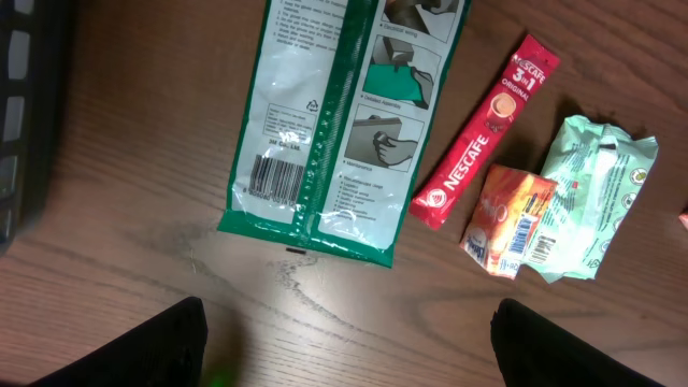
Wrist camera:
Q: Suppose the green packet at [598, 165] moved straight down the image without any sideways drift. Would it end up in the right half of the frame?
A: yes
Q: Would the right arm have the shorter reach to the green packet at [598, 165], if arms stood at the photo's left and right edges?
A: yes
